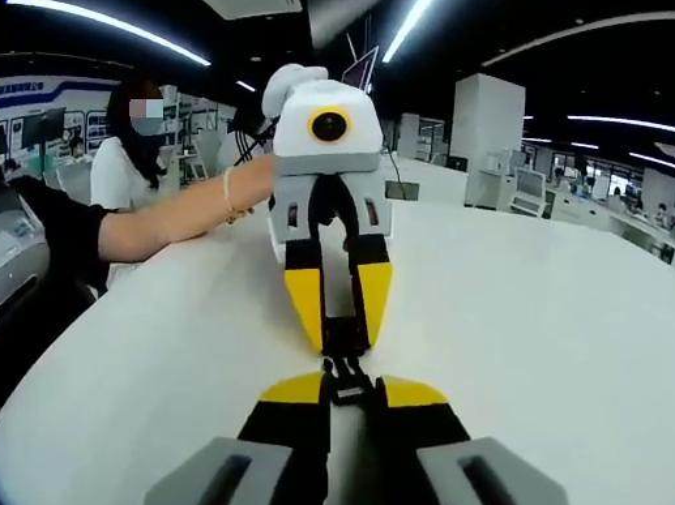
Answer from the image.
(1) What's the z-distance of the buckle @ column 349, row 375 from the camera?
Solution: The distance between the camera and the buckle @ column 349, row 375 comes out to 138 millimeters.
(2) If I'm looking through this camera, how far away is point column 182, row 97?
Solution: The depth at point column 182, row 97 is 4034 millimeters.
(3) Camera distance of point column 468, row 142?
Solution: The camera sees point column 468, row 142 at a depth of 4406 millimeters.
(4) Which is the far one, point column 240, row 269 or point column 294, row 364?
Solution: Between point column 240, row 269 and point column 294, row 364, the one lying at greater depth is point column 240, row 269.
(5) Report the depth value at point column 187, row 94.
Solution: Measured from the camera, point column 187, row 94 is 4142 millimeters away.
